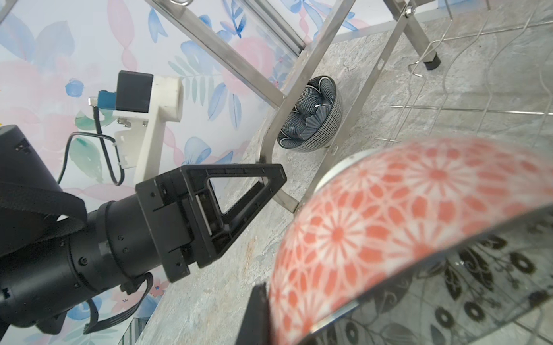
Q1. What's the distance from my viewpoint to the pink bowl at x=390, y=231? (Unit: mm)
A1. 54 mm.

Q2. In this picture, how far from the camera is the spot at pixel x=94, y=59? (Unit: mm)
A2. 487 mm.

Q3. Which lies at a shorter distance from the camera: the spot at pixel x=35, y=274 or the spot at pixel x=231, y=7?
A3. The spot at pixel x=35, y=274.

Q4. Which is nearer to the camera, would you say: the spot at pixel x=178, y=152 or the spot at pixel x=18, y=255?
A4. The spot at pixel x=18, y=255.

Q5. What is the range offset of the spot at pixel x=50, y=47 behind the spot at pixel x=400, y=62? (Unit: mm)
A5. 90 mm.

